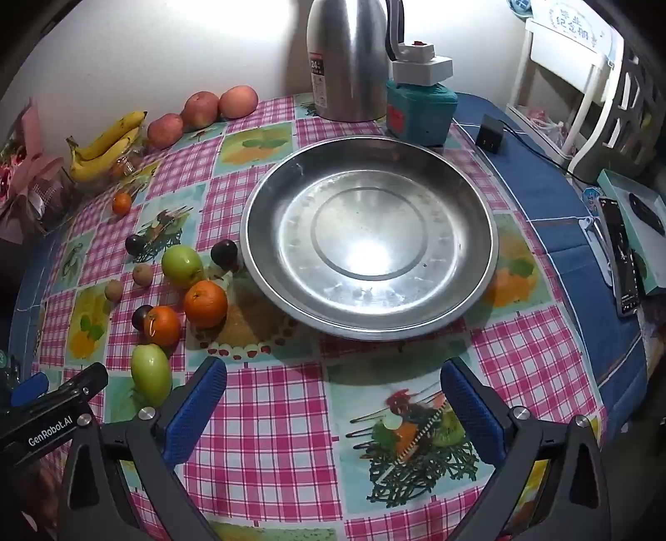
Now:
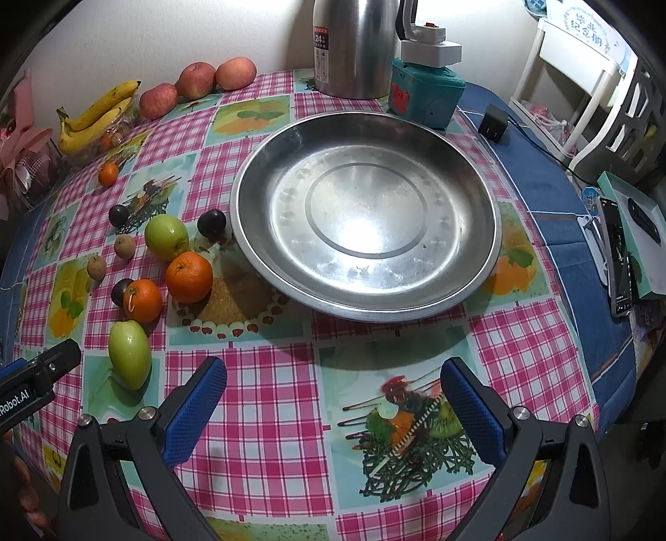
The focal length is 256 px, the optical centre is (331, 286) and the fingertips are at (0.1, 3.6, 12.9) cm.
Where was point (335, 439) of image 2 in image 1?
[343, 449]
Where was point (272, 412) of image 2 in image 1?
[285, 426]
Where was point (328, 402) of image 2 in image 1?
[336, 415]
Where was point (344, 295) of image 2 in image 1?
[349, 317]
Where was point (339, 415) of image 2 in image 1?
[347, 427]
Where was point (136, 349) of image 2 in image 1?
[157, 370]
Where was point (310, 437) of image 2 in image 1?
[320, 448]
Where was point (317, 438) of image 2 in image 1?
[326, 448]
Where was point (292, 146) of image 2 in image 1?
[295, 175]
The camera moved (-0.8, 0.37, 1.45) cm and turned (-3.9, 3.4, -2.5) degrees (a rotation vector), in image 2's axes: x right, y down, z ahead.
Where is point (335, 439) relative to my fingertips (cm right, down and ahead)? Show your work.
Same point in image 1: (343, 449)
Lens distortion: large, but it has little effect on this depth
Without the rotation = (343, 449) rotated by (3.9, -3.4, 2.5) degrees = (321, 425)
Disparity in x = 321 - 335 = -14 px
Pixels from centre = 321 - 331 = -10 px
Depth = (focal length · move right - pixels from centre · move ahead) / disparity = (256 · (-0.8) - (-10) · 1.45) / (-14) = (-204.8 - (-14.5)) / (-14) = -190.3 / (-14) = 13.6 cm
Right of the camera ≈ 0.2 cm
Down from the camera ≈ 9.4 cm
Offset = (right, down, depth) - fingertips = (0.2, 9.4, 13.6) - (0.1, 3.6, 12.9) = (0.1, 5.8, 0.7) cm
If I closed now, would that point be between the fingertips? no
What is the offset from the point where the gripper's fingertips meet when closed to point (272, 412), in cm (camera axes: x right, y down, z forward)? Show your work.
Same point in image 1: (285, 426)
Lens distortion: too large to triangulate
Depth ≈ 15.3 cm
Right of the camera ≈ -4.0 cm
Down from the camera ≈ 8.5 cm
Offset = (right, down, depth) - fingertips = (-4.0, 8.5, 15.3) - (0.1, 3.6, 12.9) = (-4.1, 4.9, 2.4) cm
If I closed now, would that point be between the fingertips? no
